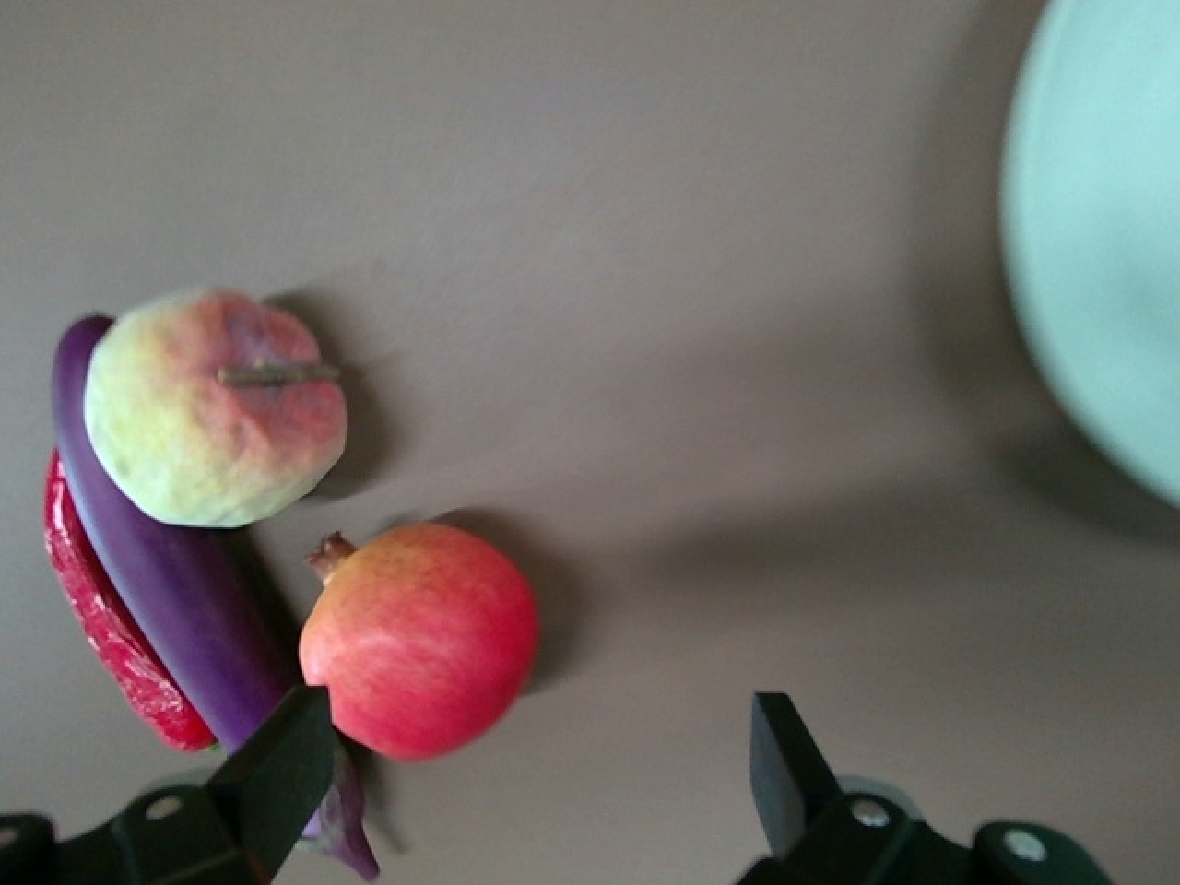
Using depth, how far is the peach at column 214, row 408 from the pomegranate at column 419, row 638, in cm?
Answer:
9.1
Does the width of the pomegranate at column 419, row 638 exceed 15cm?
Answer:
no
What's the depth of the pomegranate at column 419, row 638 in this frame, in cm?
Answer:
21.4
